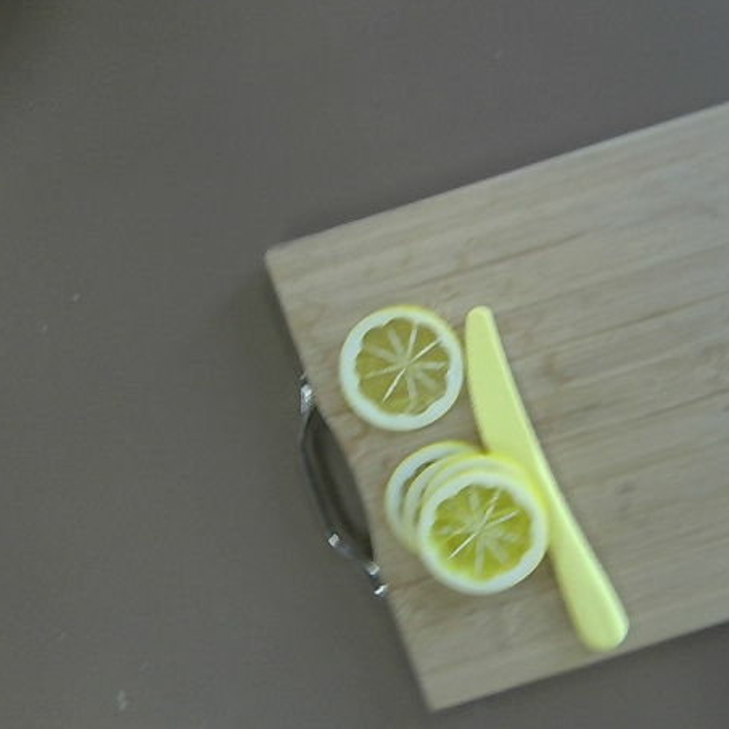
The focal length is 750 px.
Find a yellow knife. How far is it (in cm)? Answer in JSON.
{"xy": [593, 604], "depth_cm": 35.1}
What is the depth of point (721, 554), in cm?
35.9
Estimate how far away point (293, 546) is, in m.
0.374
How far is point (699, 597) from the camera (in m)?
0.360
